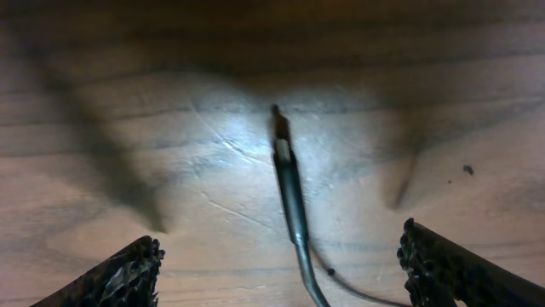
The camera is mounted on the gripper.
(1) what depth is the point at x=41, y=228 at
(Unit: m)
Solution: Estimated at 0.099 m.
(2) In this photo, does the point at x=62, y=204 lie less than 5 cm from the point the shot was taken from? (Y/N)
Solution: N
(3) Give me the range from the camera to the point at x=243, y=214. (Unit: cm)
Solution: About 9.9 cm.
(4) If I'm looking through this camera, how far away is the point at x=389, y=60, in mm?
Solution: 66 mm from the camera.
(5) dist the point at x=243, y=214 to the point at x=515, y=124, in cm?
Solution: Close to 8.9 cm.
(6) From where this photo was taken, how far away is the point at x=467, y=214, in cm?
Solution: It's 10.6 cm away.
